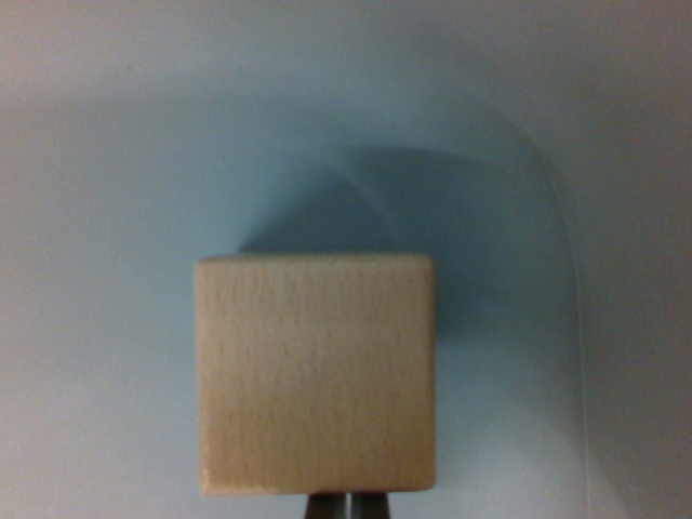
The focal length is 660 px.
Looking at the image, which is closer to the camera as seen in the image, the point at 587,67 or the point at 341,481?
the point at 341,481

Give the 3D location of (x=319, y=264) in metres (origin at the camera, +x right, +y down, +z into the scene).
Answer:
(-0.006, 0.000, 0.123)

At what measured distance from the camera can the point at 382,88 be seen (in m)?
0.156

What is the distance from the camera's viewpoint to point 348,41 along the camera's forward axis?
0.155 meters

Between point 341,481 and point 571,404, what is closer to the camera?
point 341,481

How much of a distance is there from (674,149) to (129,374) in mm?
141

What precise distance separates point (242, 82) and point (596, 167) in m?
0.086

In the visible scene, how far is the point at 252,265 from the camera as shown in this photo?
0.123 meters

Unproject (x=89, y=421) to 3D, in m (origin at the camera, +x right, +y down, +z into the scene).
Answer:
(-0.064, 0.038, 0.162)

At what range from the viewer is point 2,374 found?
161mm

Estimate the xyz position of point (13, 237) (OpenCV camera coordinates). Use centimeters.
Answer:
(-8.0, -0.7, 15.9)

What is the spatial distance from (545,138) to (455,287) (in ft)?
0.134

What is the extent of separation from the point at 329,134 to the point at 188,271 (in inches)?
1.86

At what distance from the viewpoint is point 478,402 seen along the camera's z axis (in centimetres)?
16.2

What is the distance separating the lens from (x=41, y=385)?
6.36 inches

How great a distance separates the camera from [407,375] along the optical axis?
122 millimetres

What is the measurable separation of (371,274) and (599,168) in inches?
2.76

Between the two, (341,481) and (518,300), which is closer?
(341,481)

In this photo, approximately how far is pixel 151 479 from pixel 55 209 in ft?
0.228

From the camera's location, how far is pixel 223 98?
0.156 m

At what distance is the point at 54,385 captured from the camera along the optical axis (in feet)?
0.530
